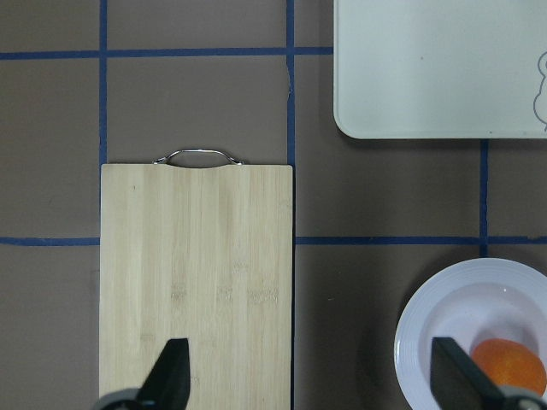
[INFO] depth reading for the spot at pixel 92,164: 50.2 centimetres
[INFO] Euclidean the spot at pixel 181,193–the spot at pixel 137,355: 20.8 centimetres
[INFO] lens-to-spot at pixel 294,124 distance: 49.6 centimetres
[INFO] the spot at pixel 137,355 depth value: 48.7 centimetres
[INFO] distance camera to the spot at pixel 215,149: 49.8 centimetres
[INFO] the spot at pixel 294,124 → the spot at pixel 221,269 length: 20.2 centimetres
